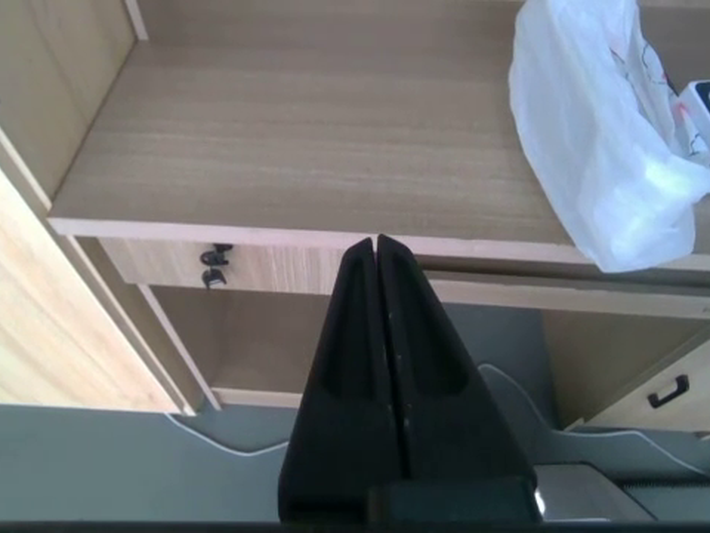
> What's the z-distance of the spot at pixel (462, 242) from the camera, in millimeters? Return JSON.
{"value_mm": 482}
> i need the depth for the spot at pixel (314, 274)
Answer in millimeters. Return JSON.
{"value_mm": 560}
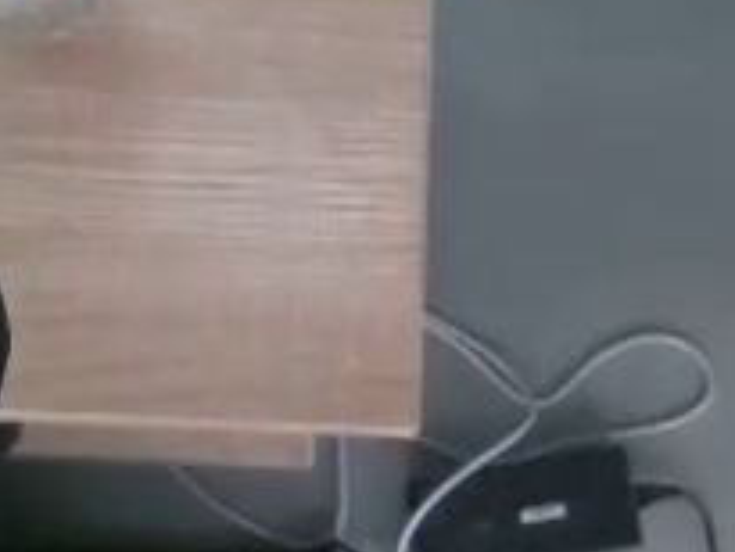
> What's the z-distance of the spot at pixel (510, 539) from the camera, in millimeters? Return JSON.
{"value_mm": 1005}
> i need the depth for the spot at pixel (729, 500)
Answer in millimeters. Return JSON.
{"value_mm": 1105}
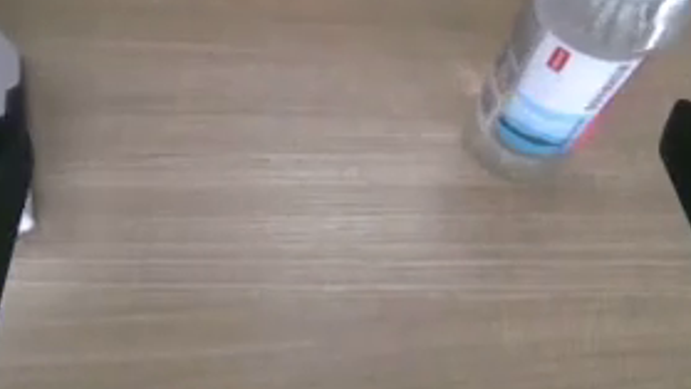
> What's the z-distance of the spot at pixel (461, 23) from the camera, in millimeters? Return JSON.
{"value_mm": 488}
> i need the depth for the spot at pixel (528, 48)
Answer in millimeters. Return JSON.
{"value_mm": 326}
